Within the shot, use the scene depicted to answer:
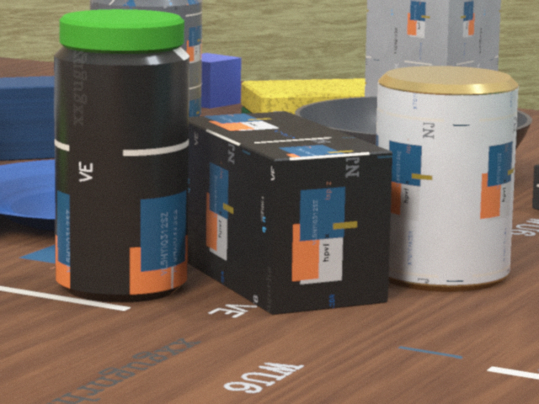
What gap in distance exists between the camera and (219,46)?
12.533 feet

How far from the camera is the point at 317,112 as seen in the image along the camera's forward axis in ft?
4.294

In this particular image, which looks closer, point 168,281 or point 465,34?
point 168,281

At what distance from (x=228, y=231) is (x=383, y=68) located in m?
0.425

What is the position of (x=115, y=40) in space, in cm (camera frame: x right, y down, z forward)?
(-7.6, -7.9, 95.0)

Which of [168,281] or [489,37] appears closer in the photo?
[168,281]

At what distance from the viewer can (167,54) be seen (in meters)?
0.964

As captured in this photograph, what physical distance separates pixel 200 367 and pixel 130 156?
0.438 feet

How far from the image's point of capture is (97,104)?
955 mm

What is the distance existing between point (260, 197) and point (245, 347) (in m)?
0.090

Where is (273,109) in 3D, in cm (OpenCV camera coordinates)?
(0.3, -7.0, 147.0)

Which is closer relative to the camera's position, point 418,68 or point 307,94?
point 418,68

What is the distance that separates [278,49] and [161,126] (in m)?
2.922

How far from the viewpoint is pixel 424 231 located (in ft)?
3.298

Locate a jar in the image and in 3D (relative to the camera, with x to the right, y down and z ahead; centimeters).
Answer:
[121, 155], at (-7.3, -2.3, 95.9)

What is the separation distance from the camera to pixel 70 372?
2.843ft

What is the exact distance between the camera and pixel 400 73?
102.5 centimetres

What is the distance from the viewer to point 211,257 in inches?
40.51
